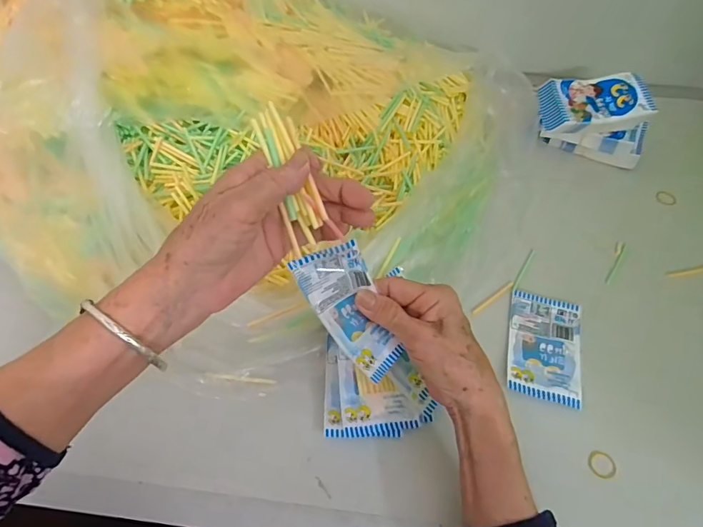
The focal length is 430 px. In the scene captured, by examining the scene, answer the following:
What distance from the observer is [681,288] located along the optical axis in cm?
45.1

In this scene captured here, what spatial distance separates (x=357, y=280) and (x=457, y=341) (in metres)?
0.09

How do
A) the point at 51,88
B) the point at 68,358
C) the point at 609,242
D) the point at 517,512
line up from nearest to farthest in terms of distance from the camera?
1. the point at 68,358
2. the point at 517,512
3. the point at 51,88
4. the point at 609,242

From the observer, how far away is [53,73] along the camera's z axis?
39.0 cm

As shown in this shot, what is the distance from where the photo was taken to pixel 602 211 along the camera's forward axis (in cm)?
51.8

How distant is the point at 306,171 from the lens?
27.7 centimetres

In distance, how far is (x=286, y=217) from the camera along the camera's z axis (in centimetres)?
29.1

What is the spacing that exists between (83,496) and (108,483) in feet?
0.06

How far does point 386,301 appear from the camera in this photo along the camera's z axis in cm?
32.3

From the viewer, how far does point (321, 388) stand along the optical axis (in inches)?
15.08

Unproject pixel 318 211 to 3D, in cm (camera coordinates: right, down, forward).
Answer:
(-2.2, -3.5, 28.6)

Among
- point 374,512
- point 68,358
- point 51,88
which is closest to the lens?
point 68,358

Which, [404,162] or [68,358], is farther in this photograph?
[404,162]

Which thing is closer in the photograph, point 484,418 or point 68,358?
point 68,358

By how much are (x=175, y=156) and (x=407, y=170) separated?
0.832 ft

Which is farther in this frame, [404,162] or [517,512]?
[404,162]

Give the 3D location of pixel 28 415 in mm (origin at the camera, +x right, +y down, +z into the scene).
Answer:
(-179, 85, 240)

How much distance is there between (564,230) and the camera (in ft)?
1.62

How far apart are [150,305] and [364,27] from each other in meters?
0.49

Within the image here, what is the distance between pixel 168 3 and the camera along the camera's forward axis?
19.86 inches

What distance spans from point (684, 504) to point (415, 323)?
0.868 feet

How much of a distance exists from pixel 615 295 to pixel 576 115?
0.694ft

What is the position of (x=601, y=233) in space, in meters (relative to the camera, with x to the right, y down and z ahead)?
(0.286, -0.034, 0.494)
